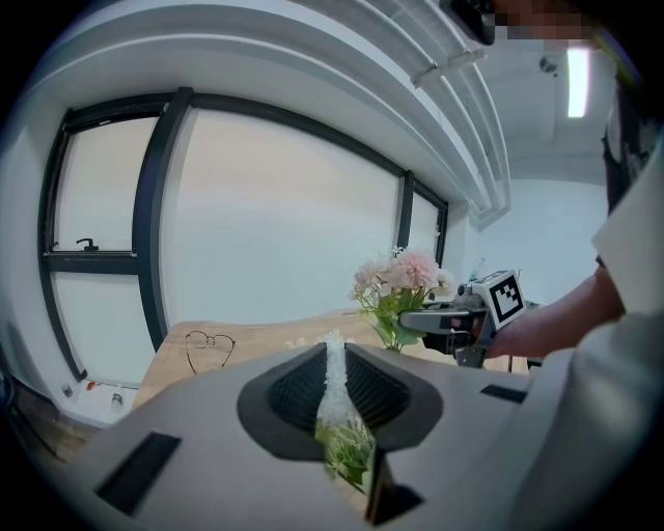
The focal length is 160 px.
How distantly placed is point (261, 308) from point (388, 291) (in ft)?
2.758

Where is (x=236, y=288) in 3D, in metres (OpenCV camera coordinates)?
(-0.527, 0.127, 0.769)

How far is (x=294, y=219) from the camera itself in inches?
34.34

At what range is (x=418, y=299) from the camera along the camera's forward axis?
0.710 feet

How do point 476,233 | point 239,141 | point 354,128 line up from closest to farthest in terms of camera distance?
1. point 239,141
2. point 354,128
3. point 476,233

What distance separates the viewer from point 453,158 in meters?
1.065

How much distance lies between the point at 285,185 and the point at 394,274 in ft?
2.766

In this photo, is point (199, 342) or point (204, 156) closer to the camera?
point (199, 342)

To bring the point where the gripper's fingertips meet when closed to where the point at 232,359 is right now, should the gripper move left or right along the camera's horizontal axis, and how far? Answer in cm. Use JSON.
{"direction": "left", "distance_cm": 25.2}

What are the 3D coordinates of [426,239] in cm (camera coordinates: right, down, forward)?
(106.0, -30.1, 159.9)

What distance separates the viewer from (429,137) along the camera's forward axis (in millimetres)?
903

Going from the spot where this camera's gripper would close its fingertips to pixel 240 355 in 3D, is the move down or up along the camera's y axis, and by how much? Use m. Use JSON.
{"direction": "down", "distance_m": 0.174}

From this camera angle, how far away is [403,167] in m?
1.156

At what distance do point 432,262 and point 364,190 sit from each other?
1.062 metres

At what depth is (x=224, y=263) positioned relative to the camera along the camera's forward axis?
0.723 meters

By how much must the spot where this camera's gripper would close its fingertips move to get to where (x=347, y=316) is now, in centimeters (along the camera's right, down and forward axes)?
(5.5, 17.4, 56.1)

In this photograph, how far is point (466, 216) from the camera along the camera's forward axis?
1.482 metres

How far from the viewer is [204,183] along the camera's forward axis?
60.0cm

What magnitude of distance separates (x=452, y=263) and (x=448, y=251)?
162mm

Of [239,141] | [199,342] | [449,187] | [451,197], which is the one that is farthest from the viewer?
[451,197]

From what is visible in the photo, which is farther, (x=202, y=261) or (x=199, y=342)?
(x=202, y=261)

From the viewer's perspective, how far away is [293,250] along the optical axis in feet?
2.953

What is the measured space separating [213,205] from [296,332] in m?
0.726

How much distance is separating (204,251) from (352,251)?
91.1cm

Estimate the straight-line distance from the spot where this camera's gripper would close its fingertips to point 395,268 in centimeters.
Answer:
13.4

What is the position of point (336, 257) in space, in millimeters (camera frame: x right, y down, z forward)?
(26, -54, 1061)

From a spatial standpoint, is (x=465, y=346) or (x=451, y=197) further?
(x=451, y=197)
